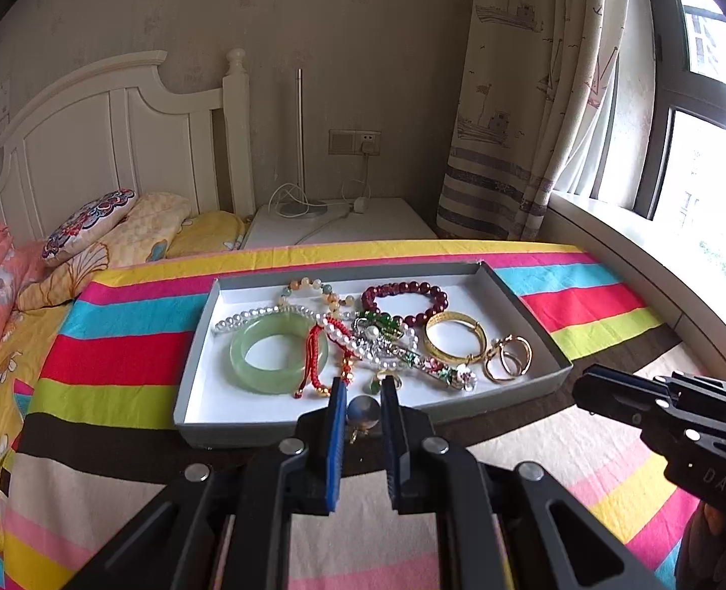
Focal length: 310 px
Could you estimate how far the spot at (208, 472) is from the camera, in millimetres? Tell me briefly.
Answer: 65 millimeters from the camera.
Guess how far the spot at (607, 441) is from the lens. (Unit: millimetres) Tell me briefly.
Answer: About 172 millimeters from the camera.
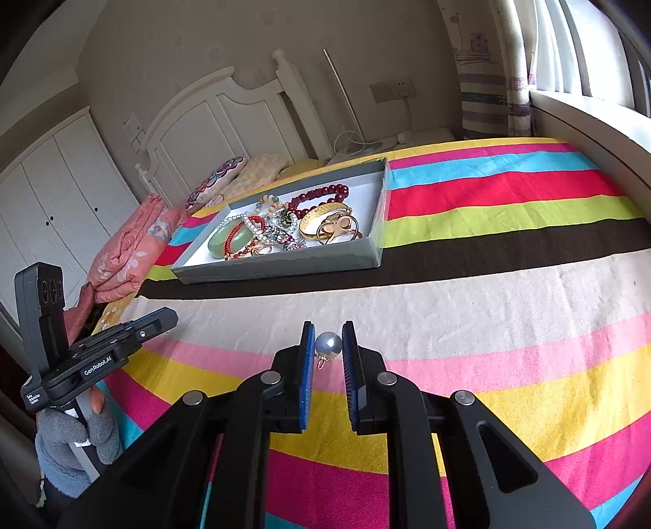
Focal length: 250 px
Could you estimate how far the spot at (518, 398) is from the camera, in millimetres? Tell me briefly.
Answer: 90 millimeters from the camera.
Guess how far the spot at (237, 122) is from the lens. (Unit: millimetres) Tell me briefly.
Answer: About 1057 millimeters from the camera.
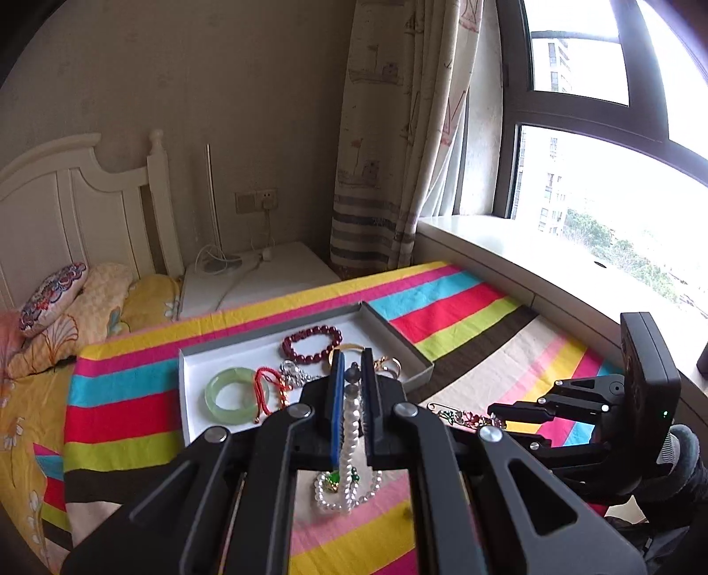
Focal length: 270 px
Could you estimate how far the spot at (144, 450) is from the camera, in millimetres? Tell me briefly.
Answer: 199 millimeters from the camera.
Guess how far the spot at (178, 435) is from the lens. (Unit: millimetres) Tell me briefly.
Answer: About 231 millimeters from the camera.
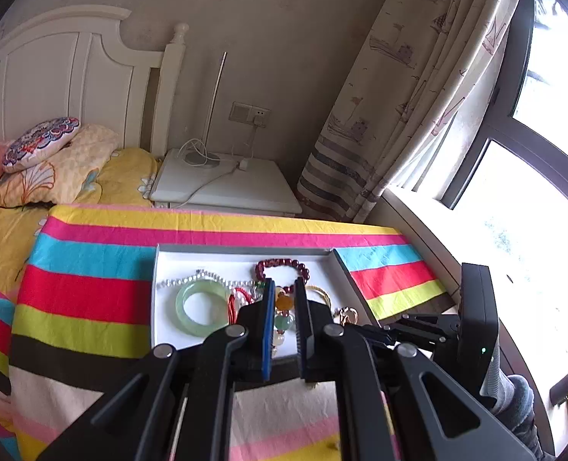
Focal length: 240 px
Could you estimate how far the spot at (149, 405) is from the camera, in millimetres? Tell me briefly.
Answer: 41 millimeters from the camera.
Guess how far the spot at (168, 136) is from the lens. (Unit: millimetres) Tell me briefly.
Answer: About 894 millimeters from the camera.
